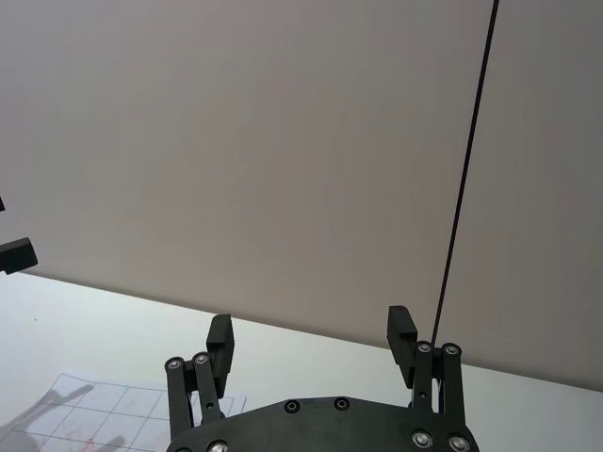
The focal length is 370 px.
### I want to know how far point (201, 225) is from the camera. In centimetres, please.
47.4 cm

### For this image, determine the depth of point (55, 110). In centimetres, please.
48.1 cm

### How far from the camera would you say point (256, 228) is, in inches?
17.6 in

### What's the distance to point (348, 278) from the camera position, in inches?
17.0 in

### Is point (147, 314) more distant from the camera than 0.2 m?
Yes

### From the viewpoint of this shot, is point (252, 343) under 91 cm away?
Yes

